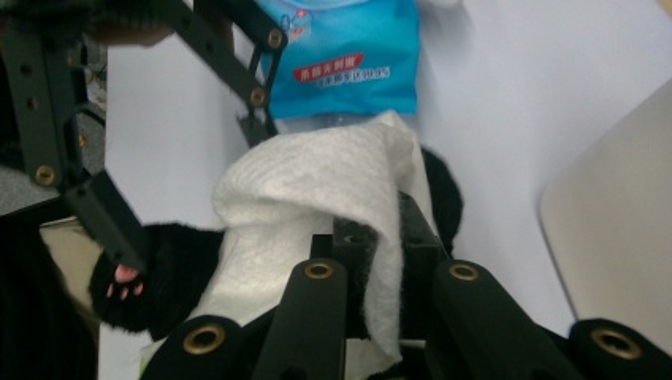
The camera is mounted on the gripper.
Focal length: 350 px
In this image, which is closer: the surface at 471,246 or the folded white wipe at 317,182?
That's the folded white wipe at 317,182.

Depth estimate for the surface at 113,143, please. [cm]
The depth is 28.6 cm.

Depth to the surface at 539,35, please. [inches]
12.1 in, roughly.

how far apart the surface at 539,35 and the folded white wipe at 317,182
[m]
It's about 0.323 m.

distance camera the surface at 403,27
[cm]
Its depth is about 23.1 cm.

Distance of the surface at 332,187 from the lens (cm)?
Close to 8.1 cm.

